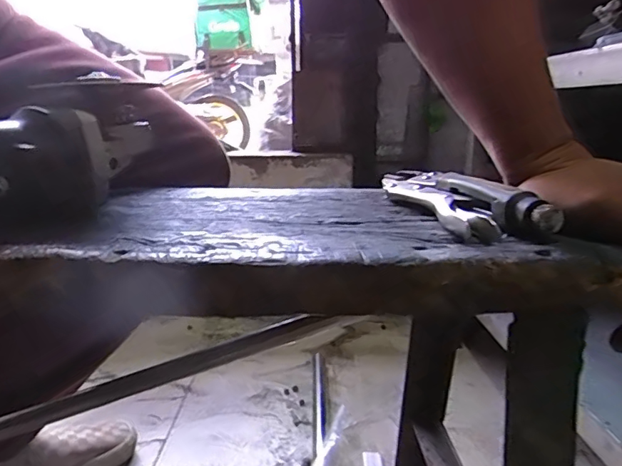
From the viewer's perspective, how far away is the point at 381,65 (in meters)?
1.183

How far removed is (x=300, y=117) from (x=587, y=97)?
0.710m

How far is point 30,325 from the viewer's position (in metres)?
0.566

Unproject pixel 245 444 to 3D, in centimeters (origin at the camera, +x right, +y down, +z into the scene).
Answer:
(-9.4, 30.4, 74.6)

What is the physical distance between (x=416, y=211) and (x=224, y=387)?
2.058 feet

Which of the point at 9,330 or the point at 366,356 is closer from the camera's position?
the point at 9,330

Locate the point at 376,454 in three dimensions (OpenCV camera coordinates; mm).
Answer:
(90, 302, 705)

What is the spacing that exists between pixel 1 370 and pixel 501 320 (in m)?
0.520

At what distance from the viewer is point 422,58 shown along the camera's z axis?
0.358 metres

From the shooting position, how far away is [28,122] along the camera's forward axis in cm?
33.1

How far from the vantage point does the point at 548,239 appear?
0.286 metres

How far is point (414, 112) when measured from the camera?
119.2 centimetres

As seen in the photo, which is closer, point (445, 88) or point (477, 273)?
point (477, 273)

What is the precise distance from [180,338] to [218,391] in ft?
0.939

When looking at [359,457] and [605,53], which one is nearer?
[605,53]

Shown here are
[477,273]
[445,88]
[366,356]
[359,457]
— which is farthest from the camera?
[366,356]

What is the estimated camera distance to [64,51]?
1.484 ft

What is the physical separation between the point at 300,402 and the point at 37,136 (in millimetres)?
632

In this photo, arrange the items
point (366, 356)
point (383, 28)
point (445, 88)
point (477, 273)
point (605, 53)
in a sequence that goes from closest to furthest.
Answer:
point (477, 273), point (445, 88), point (605, 53), point (366, 356), point (383, 28)

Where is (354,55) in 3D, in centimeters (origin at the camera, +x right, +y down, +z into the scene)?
(9.9, -39.8, 116.0)

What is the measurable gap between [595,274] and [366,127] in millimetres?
978

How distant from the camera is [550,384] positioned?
0.279 m

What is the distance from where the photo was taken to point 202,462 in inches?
27.68
